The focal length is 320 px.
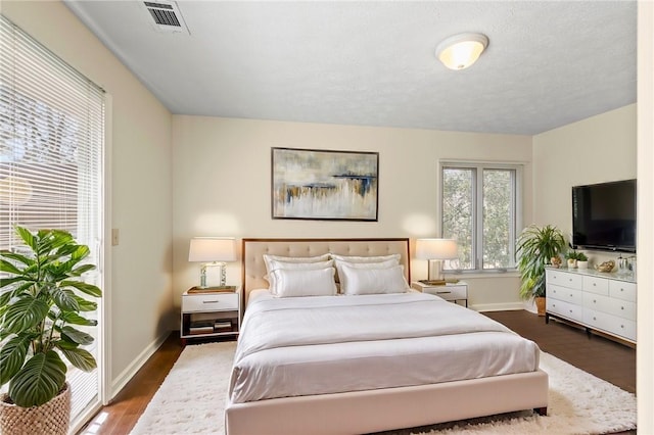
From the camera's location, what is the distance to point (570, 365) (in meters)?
2.88

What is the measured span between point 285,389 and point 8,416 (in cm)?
123

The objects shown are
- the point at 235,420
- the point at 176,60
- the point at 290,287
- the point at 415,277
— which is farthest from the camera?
the point at 415,277

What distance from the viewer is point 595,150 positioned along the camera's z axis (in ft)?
12.6

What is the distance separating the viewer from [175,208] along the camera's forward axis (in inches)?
151

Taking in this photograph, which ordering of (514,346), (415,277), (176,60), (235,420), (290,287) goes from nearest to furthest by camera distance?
(235,420) < (514,346) < (176,60) < (290,287) < (415,277)

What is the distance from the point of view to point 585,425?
6.66 feet

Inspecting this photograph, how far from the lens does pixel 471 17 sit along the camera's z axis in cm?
197

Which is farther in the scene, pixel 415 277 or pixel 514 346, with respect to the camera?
pixel 415 277

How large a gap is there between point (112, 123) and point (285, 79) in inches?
55.9

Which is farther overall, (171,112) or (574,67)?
(171,112)

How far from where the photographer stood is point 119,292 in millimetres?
2531

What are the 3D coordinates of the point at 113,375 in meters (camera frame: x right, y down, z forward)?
(-1.63, 1.21, 2.45)

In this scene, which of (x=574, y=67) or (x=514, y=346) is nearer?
(x=514, y=346)

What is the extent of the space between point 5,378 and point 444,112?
13.2 ft

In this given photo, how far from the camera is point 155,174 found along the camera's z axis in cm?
330

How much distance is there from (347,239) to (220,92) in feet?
7.35

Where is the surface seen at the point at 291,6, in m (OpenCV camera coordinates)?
(-0.21, -1.24, 1.88)

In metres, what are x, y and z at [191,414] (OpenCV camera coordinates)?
(-0.91, 1.32, 2.14)

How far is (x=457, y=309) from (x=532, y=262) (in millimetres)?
2265

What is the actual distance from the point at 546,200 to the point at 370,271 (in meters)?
2.93

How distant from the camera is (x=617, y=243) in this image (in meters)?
3.48

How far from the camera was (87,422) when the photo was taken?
2.08 meters
